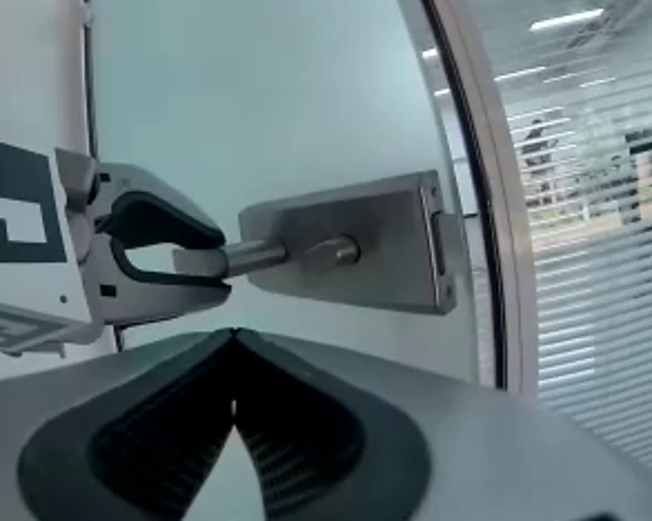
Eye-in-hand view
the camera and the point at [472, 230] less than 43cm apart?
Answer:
no
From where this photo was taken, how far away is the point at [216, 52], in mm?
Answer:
623mm
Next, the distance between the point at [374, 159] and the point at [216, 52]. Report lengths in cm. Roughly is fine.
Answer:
43cm
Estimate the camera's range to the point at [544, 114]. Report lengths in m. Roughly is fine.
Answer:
0.53m
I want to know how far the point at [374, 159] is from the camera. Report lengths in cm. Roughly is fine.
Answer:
61cm
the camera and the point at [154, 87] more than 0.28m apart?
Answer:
yes
